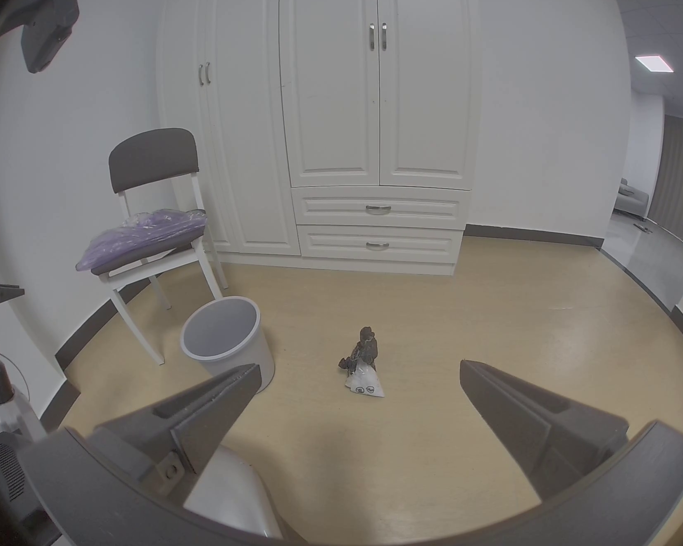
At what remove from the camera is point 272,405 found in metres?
0.564

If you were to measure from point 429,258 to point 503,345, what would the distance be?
1.675 feet

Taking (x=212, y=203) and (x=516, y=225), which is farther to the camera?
(x=516, y=225)

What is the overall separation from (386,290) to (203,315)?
742 mm

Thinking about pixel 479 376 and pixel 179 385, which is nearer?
pixel 479 376

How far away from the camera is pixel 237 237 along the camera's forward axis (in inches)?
45.15

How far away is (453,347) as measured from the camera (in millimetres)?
681

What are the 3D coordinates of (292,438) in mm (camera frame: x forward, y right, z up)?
(485, -134, -435)

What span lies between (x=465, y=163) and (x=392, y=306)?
66.8 cm

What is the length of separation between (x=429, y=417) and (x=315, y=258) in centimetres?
87.6

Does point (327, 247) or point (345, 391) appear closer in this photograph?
point (345, 391)

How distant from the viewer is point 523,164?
1038 mm

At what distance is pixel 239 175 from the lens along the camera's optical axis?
934 millimetres

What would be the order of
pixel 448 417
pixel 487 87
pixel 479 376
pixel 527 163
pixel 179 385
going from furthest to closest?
pixel 527 163, pixel 487 87, pixel 179 385, pixel 448 417, pixel 479 376

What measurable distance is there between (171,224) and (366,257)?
0.822 m

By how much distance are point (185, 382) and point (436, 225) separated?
116.1cm

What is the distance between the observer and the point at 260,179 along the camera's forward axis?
92.9cm

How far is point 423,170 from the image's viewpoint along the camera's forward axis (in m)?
0.772

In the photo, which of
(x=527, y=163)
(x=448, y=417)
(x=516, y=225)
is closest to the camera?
(x=448, y=417)

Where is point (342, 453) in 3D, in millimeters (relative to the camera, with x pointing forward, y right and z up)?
(446, -4, -451)

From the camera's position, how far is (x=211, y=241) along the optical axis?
917 mm

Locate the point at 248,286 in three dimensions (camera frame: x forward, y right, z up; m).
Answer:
(1.075, -0.482, -0.071)

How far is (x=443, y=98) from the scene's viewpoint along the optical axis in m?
0.599
